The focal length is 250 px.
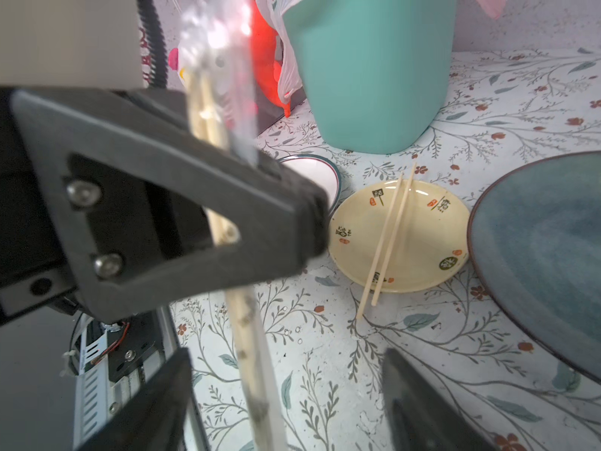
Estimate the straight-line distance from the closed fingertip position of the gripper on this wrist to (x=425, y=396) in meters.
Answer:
0.046

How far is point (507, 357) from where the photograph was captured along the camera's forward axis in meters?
0.206

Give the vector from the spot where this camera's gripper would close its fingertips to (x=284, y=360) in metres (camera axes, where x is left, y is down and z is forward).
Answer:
(0.012, 0.079, 0.162)

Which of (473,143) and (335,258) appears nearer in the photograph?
(335,258)

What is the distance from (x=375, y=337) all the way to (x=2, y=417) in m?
0.509

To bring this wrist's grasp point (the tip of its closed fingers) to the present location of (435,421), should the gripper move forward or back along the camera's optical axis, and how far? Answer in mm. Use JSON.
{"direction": "back", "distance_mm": 29}

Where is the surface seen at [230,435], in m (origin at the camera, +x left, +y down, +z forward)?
(0.065, 0.180, 0.231)

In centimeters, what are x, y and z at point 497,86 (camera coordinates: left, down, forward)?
(-31.6, -20.9, 42.0)

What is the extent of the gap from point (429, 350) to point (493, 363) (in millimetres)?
44

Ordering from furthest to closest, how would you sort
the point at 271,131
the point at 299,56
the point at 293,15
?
the point at 271,131 → the point at 299,56 → the point at 293,15

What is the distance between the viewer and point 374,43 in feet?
0.949

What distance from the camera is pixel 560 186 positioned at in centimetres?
26.0

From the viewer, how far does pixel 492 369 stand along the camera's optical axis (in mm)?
204

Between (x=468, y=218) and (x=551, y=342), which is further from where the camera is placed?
(x=468, y=218)

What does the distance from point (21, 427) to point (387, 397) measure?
479 millimetres

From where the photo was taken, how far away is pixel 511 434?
0.180 metres

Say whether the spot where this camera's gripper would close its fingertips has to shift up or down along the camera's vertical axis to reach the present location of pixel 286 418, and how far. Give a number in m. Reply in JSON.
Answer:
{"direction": "down", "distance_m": 0.111}

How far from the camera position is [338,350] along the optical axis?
0.813 ft

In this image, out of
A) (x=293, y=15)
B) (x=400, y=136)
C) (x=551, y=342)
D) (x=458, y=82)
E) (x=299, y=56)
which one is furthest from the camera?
(x=458, y=82)

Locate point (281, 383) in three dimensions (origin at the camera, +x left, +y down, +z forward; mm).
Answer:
(19, 142, 245)

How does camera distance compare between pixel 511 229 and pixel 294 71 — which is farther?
pixel 294 71

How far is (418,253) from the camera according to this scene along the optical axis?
0.281m

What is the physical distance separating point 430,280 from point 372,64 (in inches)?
9.49

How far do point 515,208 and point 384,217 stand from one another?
12.5cm

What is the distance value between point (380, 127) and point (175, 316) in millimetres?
383

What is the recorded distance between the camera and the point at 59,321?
0.418m

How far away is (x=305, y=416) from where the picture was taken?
222mm
